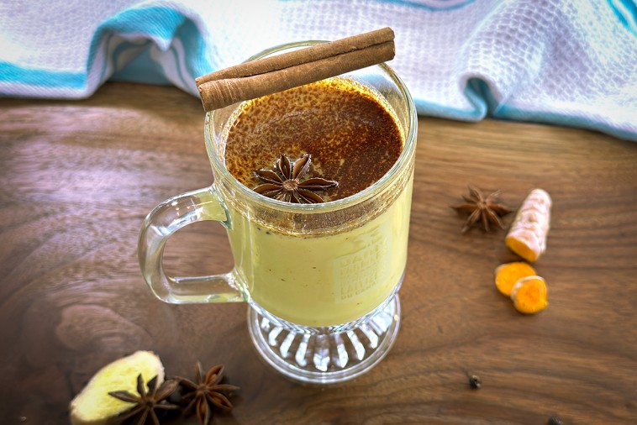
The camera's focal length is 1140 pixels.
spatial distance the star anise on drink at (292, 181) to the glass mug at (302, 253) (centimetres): 2.7
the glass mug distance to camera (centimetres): 43.0
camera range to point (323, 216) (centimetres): 41.5
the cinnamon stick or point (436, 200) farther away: point (436, 200)
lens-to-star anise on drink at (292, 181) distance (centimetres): 43.3
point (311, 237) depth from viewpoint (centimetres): 42.2
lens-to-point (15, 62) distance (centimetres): 61.4
